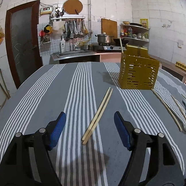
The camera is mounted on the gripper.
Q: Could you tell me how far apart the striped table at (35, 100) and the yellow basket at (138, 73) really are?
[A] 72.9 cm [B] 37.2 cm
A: [B]
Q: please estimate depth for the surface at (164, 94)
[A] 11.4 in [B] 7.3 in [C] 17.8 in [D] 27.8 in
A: [A]
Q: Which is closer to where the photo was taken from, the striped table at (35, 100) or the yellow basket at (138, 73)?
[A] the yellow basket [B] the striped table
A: [B]
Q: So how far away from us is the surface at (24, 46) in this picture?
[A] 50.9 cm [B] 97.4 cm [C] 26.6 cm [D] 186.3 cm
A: [B]
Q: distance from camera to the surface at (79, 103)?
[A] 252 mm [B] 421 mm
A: [A]
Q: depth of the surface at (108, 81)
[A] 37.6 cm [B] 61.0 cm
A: [A]
